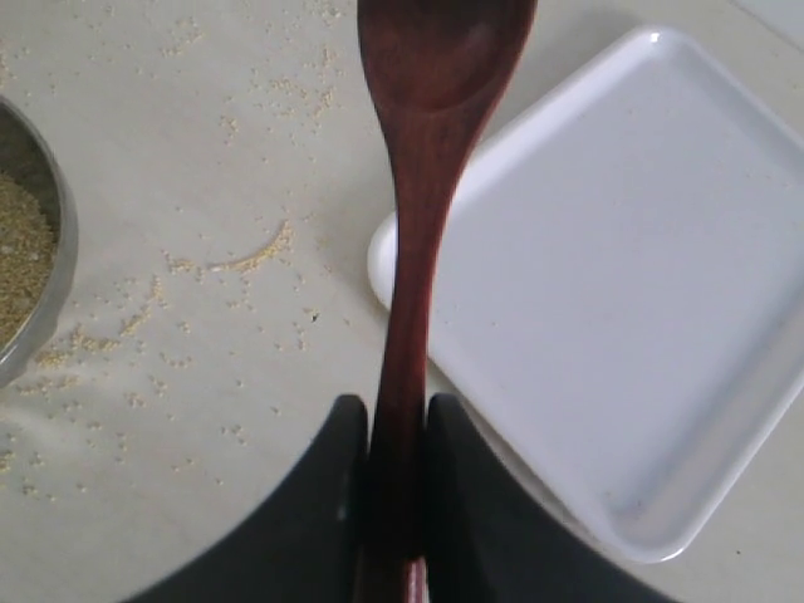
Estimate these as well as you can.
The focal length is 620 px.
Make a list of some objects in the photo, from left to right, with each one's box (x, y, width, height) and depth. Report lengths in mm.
metal bowl: [0, 97, 78, 291], 231 mm
white plastic tray: [430, 29, 374, 534], 322 mm

